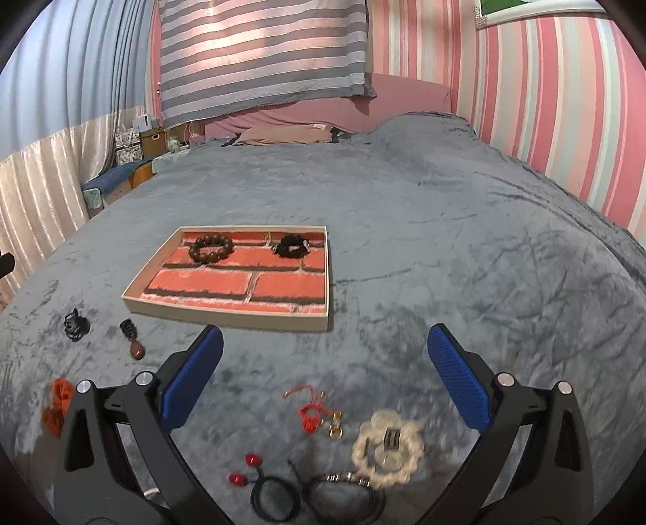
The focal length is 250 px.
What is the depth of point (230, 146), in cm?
141.5
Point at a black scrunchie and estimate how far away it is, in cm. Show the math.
Location: (292, 246)
Endpoints: (275, 246), (309, 246)
Apparent size = 309 - 275 = 34 px
True size: about 6.7 cm
Depth = focal length * true size / apparent size = 250 * 6.7 / 34 = 49.3 cm
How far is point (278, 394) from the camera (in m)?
0.249
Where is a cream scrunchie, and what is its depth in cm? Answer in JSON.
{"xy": [371, 431], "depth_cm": 20.3}
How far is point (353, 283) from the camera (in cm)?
41.1
